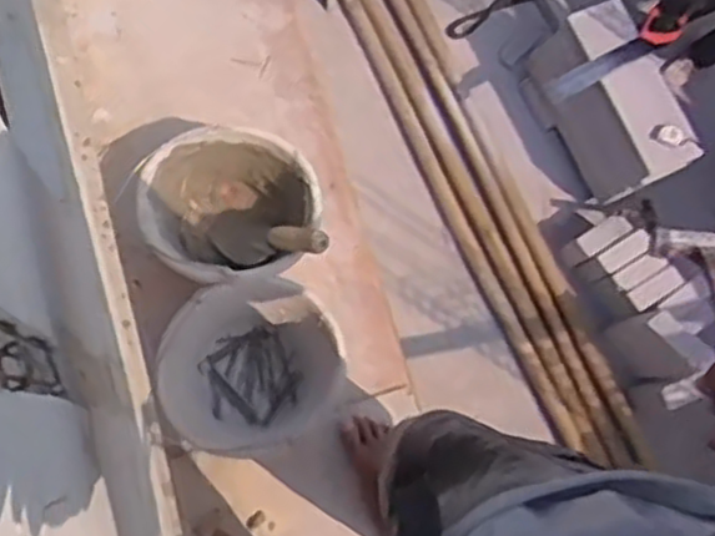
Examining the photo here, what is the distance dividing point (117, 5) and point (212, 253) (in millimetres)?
472

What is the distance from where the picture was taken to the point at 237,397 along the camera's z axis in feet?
4.326

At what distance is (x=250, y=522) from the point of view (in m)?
1.283

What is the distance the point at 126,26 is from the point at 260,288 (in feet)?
1.767

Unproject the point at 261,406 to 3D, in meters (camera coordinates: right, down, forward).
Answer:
(-0.148, 0.208, 1.324)

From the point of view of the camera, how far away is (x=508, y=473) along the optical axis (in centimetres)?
66.0

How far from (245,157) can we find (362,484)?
20.19 inches

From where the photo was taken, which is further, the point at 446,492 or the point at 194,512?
the point at 194,512

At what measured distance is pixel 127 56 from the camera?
4.616 feet

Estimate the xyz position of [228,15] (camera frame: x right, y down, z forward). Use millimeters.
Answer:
(-215, -422, 1418)

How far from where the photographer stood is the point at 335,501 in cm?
131.8

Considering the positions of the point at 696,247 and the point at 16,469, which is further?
the point at 16,469

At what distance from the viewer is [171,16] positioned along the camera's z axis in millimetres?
1419

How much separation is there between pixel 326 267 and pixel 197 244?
0.659ft

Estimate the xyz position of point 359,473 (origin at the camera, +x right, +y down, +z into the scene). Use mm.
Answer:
(-2, 302, 1329)

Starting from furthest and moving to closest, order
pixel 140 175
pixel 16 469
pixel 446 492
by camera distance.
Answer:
pixel 140 175, pixel 16 469, pixel 446 492

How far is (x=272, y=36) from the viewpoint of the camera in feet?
4.655

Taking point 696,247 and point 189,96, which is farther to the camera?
point 189,96

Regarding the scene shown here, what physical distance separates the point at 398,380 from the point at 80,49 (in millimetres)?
746

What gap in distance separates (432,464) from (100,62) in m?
0.931

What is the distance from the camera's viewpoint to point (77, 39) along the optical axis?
139.4 centimetres

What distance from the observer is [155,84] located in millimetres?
1400

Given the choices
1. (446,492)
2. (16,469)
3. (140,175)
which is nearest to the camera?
(446,492)
